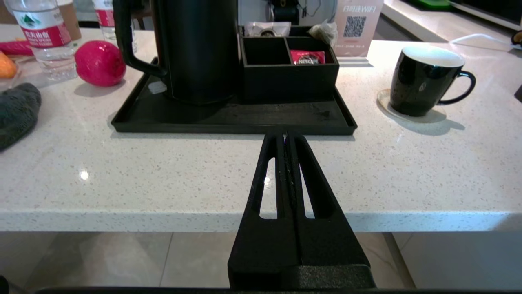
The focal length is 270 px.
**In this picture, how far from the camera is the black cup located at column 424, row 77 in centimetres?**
40.3

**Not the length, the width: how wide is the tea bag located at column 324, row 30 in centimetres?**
4.6

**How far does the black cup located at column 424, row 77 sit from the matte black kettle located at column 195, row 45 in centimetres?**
34.9

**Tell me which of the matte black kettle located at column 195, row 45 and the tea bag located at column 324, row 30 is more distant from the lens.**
tea bag

